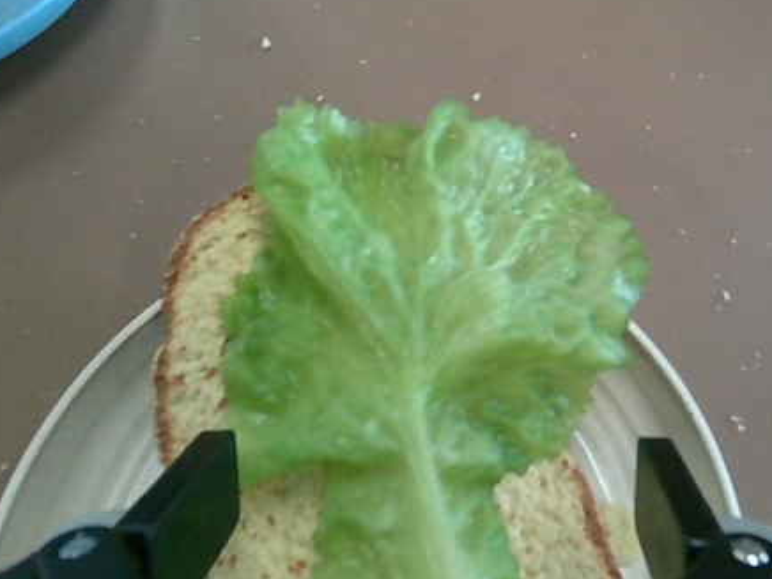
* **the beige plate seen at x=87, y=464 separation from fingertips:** 4.2 in
